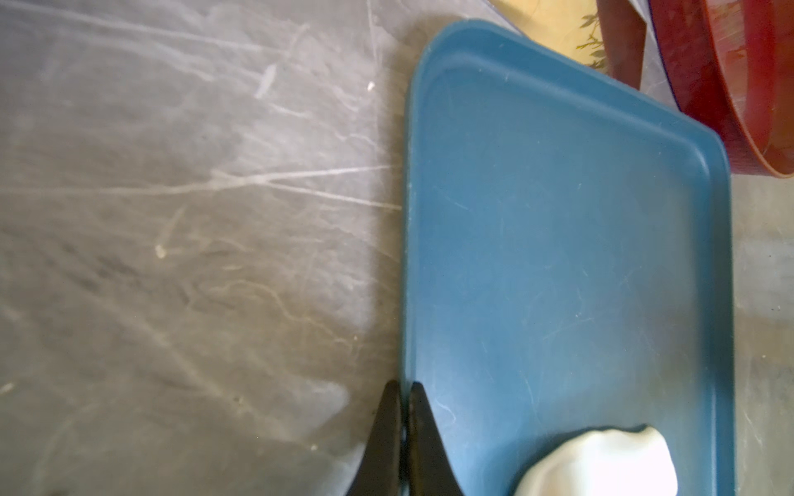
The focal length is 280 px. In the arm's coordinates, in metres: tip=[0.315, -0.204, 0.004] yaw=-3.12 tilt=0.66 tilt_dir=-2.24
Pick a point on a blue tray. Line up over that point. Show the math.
Blue tray: at (569, 296)
Spot straight below the gripper: (396, 393)
Gap right in the image ~ 0.092 m
Gap up in the image ~ 0.025 m
Image right, in the arm's axes = (cos(yaw), sin(yaw)) = (cos(-3.12), sin(-3.12)) = (-1.000, -0.022)
Image up, in the arm's axes = (-sin(yaw), cos(yaw)) = (0.022, -1.000)
Move = gap right * image right + gap up * image up = 0.092 * (-1.000, -0.022) + 0.025 * (0.022, -1.000) = (-0.091, -0.027) m
New position = tip + move = (0.315, -0.204) + (-0.091, -0.027) = (0.224, -0.231) m
Length of the move = sqrt((-0.091)**2 + (-0.027)**2) = 0.095 m
Lined up already (within 0.02 m)? 0.095 >= 0.02, so no
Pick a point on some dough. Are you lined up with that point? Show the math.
Dough: at (610, 462)
Spot straight below the gripper: (396, 393)
Gap right in the image ~ 0.112 m
Gap up in the image ~ -0.051 m
Image right, in the arm's axes = (cos(yaw), sin(yaw)) = (cos(-3.12), sin(-3.12)) = (-1.000, -0.022)
Image up, in the arm's axes = (-sin(yaw), cos(yaw)) = (0.022, -1.000)
Move = gap right * image right + gap up * image up = 0.112 * (-1.000, -0.022) + (-0.051) * (0.022, -1.000) = (-0.113, 0.049) m
New position = tip + move = (0.315, -0.204) + (-0.113, 0.049) = (0.202, -0.155) m
Length of the move = sqrt((-0.113)**2 + 0.049**2) = 0.123 m
Lined up (within 0.02 m)? 0.123 >= 0.02, so no
